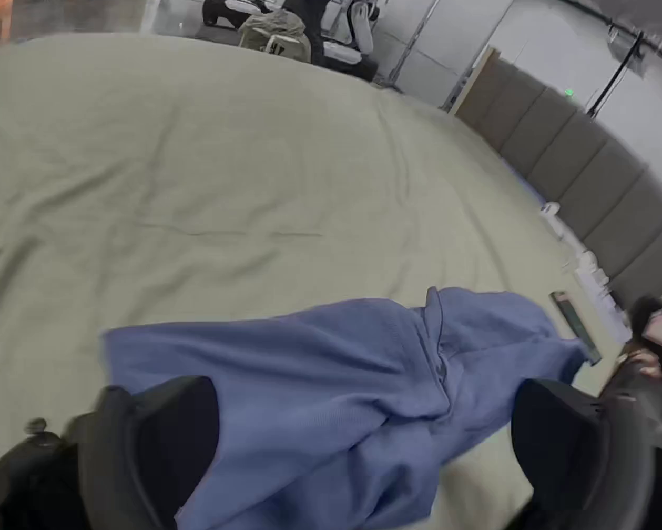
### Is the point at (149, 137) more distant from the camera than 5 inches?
Yes.

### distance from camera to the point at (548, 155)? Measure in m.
Somewhere near 0.797 metres.

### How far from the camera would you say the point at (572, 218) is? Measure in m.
The point at (572, 218) sits about 0.747 metres away.

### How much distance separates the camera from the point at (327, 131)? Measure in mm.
502 millimetres or so.

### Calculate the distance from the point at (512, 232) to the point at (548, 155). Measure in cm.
Roughly 53.7 centimetres in a straight line.

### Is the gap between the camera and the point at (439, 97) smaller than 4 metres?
Yes.

